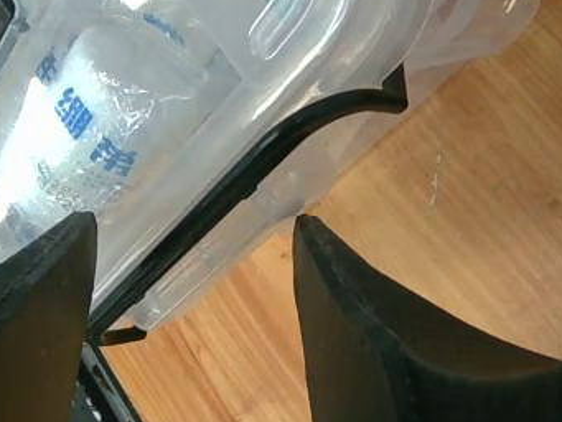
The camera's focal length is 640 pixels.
Which one's nearer, the spot at <38, 198> or the spot at <22, 279>? Answer: spot at <22, 279>
Distance, the spot at <398, 371> to the spot at <22, 279>? Measure in mm. Digits only. Answer: 63
The spot at <398, 371> or the spot at <493, 284>: which one is farther away from the camera? Answer: spot at <493, 284>
Looking at this photo, is the spot at <454, 126> farther from the camera than the spot at <111, 103>? Return a boolean. Answer: true
I'd like the distance from the camera to the spot at <381, 131>. Measure in mm. Digits only. Answer: 245
Give me the direct distance from the spot at <111, 103> to the spot at <454, 126>. Measure in mm. Digits only. Answer: 138
